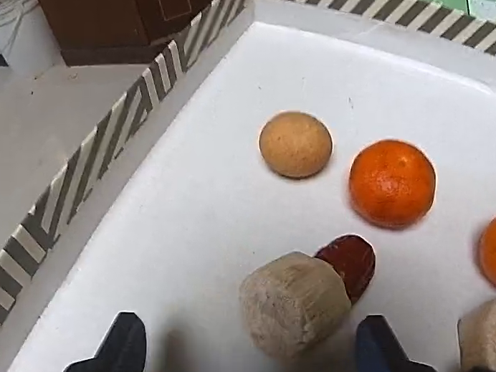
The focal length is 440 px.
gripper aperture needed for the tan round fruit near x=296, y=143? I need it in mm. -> Maybe 29 mm.
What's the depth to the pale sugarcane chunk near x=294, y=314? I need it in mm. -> 118 mm.
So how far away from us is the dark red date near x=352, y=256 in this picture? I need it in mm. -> The camera is 140 mm from the dark red date near x=352, y=256.
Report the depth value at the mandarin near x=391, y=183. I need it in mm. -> Somewhere near 145 mm.
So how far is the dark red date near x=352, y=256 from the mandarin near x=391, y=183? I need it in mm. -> Looks like 29 mm.
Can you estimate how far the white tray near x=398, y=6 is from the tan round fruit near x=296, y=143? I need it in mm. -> My estimate is 108 mm.
